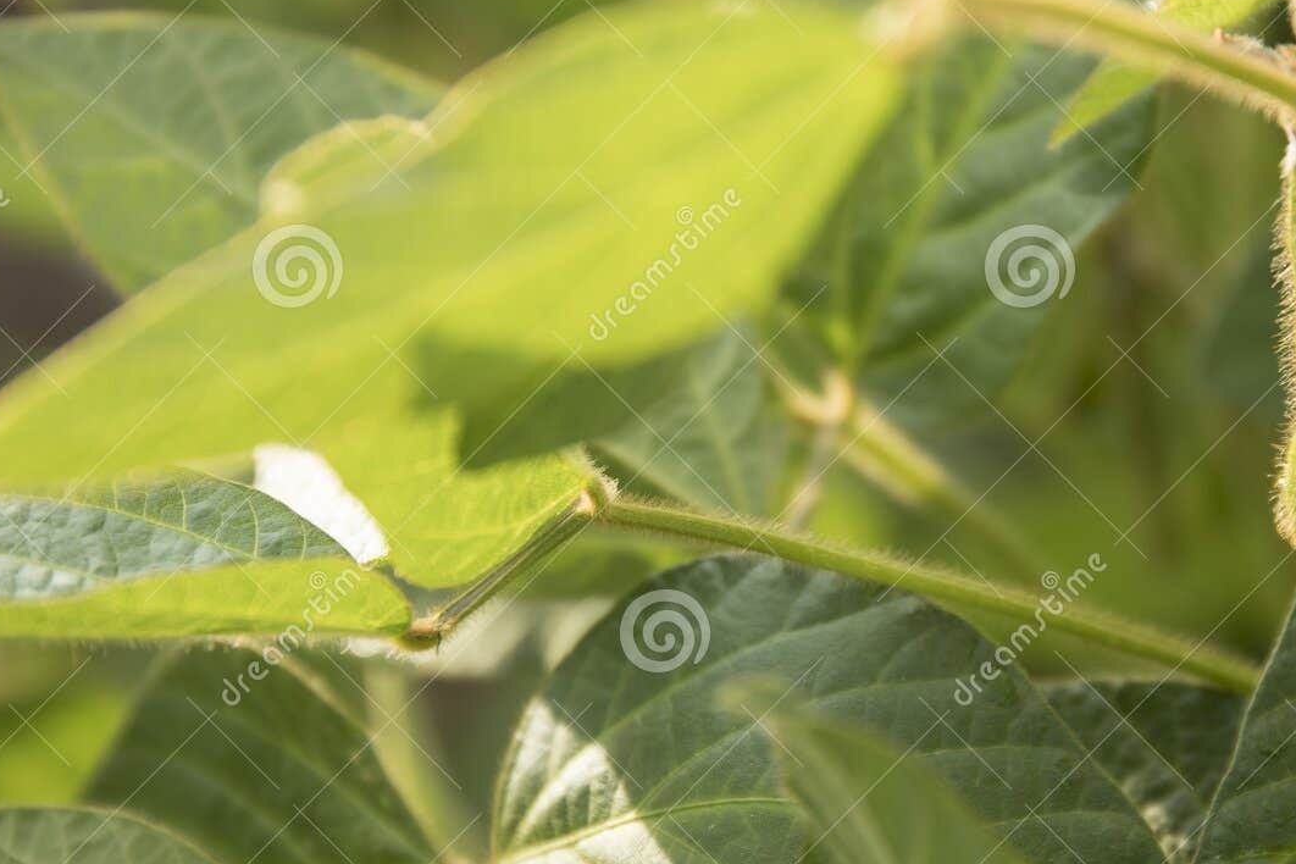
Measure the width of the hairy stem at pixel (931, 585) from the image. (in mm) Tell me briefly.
Roughly 4mm.
